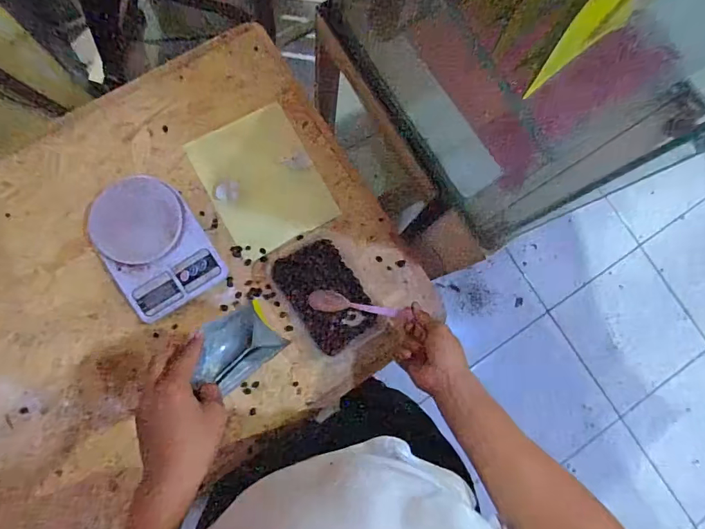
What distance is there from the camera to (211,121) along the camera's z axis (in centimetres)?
71.2

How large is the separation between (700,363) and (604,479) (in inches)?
19.97

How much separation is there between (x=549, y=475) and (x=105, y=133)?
0.734 meters

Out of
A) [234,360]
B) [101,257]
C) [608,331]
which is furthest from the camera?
[608,331]

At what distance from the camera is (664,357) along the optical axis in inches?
58.45

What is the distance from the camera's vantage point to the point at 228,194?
0.677 m

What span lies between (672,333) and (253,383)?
1.491 metres

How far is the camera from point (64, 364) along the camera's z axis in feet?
2.075

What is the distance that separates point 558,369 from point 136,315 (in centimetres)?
131.7

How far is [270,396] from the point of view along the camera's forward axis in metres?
0.652

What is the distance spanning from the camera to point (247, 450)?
636 mm

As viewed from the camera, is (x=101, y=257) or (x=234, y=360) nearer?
(x=234, y=360)

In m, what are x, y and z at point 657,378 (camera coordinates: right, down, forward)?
(1.002, 0.376, 1.472)

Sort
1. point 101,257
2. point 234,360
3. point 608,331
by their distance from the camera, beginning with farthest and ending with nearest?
point 608,331 → point 101,257 → point 234,360

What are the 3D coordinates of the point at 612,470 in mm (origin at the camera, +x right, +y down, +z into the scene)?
(827, 655, 1422)

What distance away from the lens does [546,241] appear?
1.467 m

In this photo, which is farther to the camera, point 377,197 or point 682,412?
point 682,412

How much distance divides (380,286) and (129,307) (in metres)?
0.367

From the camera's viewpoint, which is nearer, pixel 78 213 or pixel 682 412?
pixel 78 213

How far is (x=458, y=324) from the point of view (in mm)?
1457

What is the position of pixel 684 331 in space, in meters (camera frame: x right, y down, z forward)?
(1.126, 0.228, 1.520)

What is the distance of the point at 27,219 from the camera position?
652 millimetres

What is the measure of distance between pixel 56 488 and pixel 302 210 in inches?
20.25
